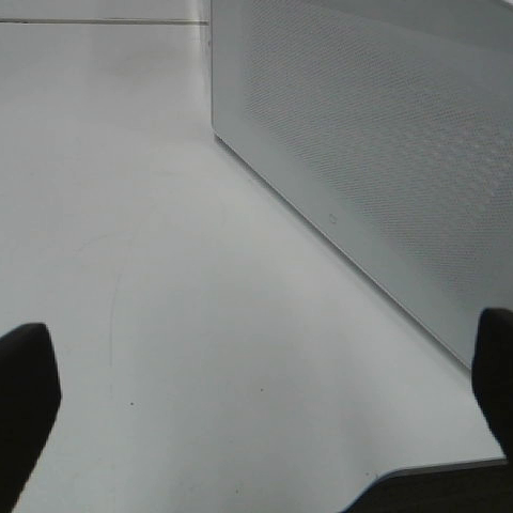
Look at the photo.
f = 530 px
<question>Is the fingertip distance to the white boxy microwave oven seen at (434, 133) shorter than 10cm? Reply YES or NO.</question>
<answer>NO.</answer>
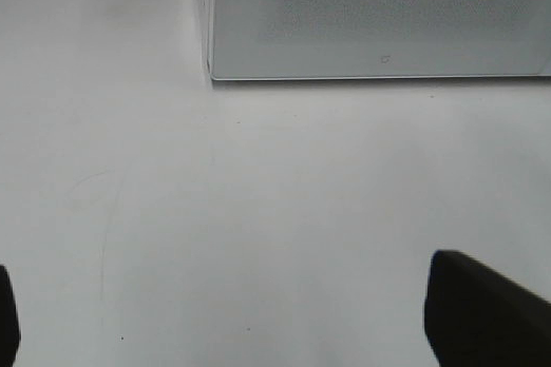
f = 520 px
<question>Is the fingertip distance to the white boxy microwave oven seen at (291, 12) shorter than 60cm? Reply YES or NO.</question>
<answer>YES.</answer>
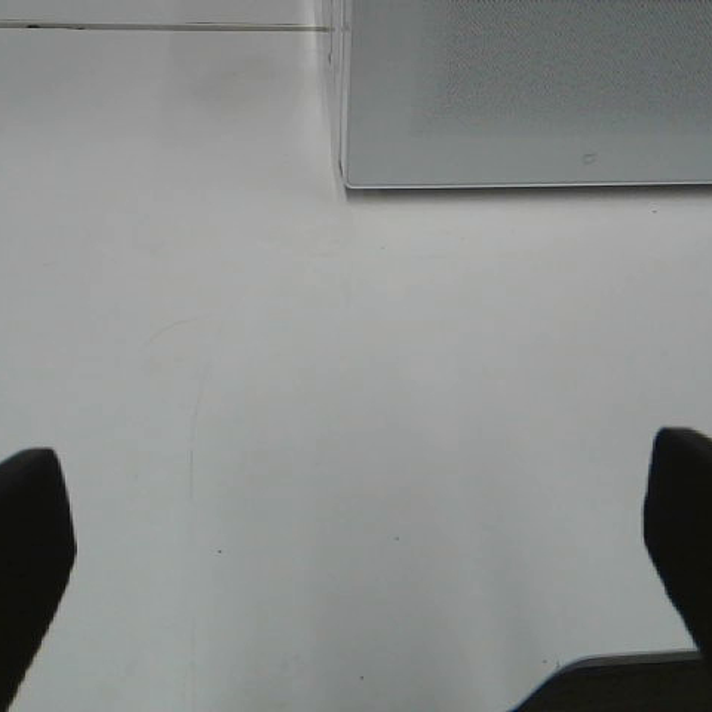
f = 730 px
<question>Is the fingertip distance to the white boxy microwave oven seen at (457, 92) shorter than 90cm? Reply YES or NO.</question>
<answer>YES.</answer>
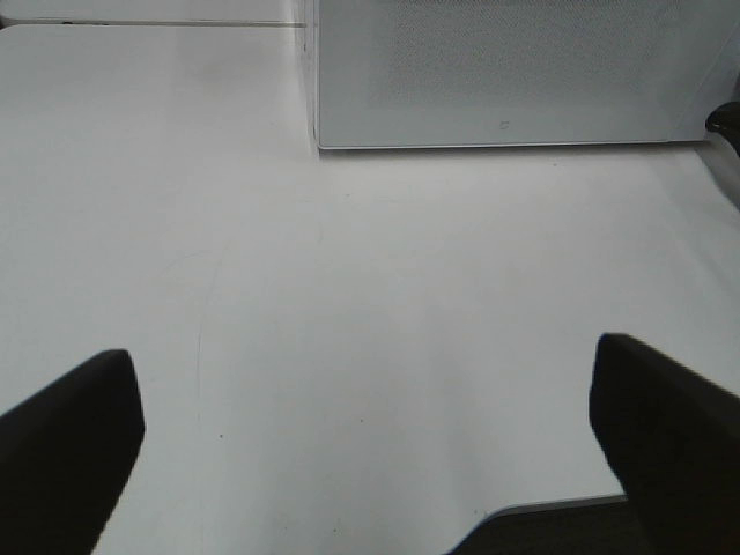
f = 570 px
<question>Is the fingertip distance to the white boxy microwave oven seen at (407, 74) shorter than 60cm? Reply YES or NO.</question>
<answer>YES.</answer>
